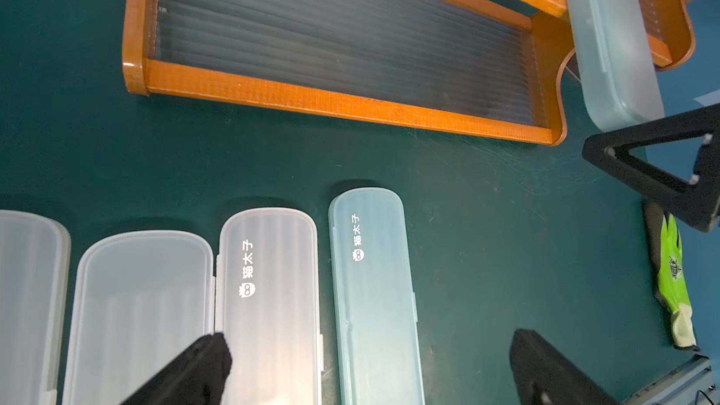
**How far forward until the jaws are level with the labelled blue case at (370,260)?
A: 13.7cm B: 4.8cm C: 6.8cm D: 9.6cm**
A

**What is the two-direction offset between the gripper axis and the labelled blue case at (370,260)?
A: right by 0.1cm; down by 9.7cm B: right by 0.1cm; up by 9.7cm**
A

